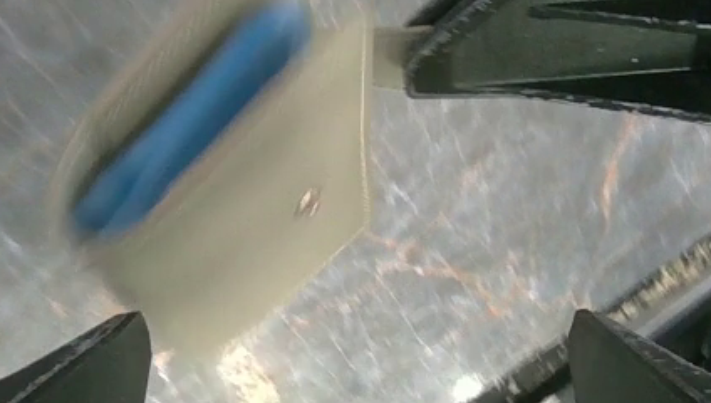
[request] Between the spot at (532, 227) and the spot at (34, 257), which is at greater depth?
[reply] the spot at (532, 227)
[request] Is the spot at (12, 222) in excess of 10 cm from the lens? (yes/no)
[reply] yes
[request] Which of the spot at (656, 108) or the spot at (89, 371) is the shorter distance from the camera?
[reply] the spot at (89, 371)
